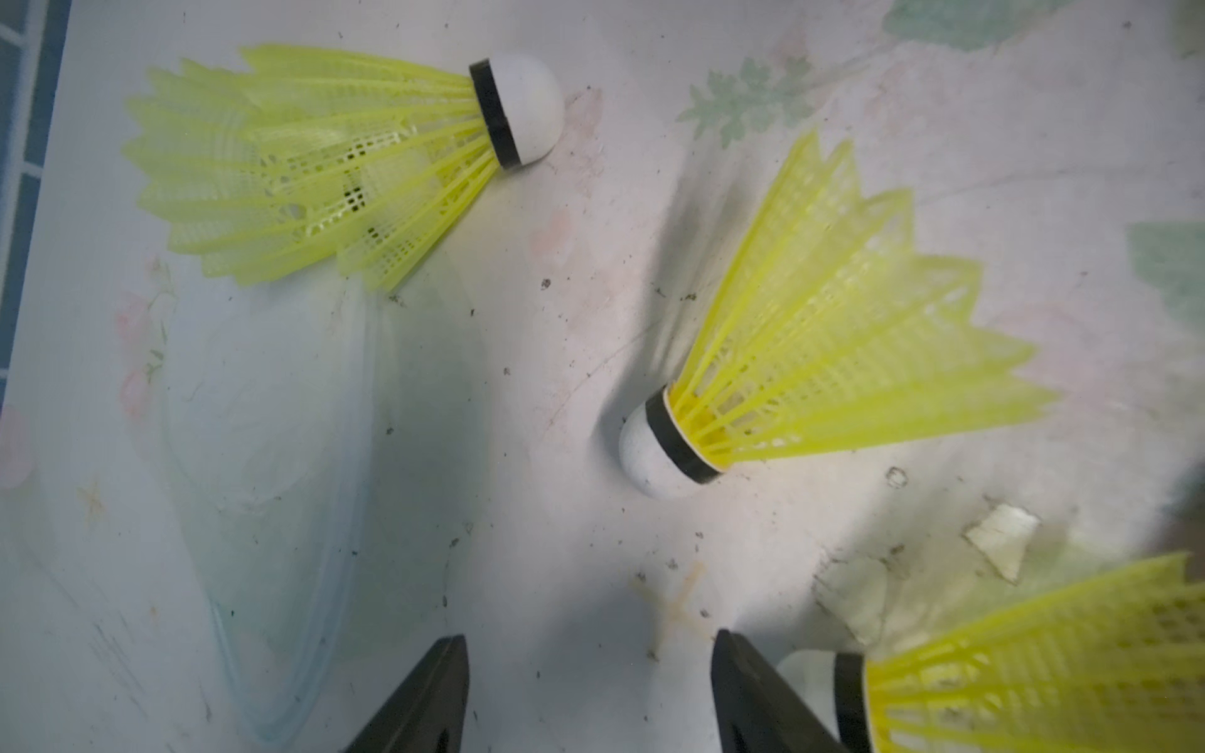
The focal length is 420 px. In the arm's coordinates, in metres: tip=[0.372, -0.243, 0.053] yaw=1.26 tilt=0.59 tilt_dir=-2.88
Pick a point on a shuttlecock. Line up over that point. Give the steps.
Shuttlecock: at (332, 152)
Going straight down, the gripper lands at: (633, 572)
Error right in the picture ≈ -0.078 m
Error up in the picture ≈ 0.118 m
Picture right, in the arm's axes = (cos(yaw), sin(yaw)) = (cos(1.26), sin(1.26)) = (0.306, 0.952)
Picture up, in the arm's axes = (-sin(yaw), cos(yaw)) = (-0.952, 0.306)
Move = error right · picture right + error up · picture up = -0.078 · (0.306, 0.952) + 0.118 · (-0.952, 0.306) = (-0.136, -0.038) m
Target = tip + move = (0.372, -0.243) + (-0.136, -0.038) = (0.236, -0.281) m
Distance to move = √((-0.136)² + (-0.038)²) = 0.141 m
Lined up before moving (within 0.02 m)? 0.141 ≥ 0.02, so no
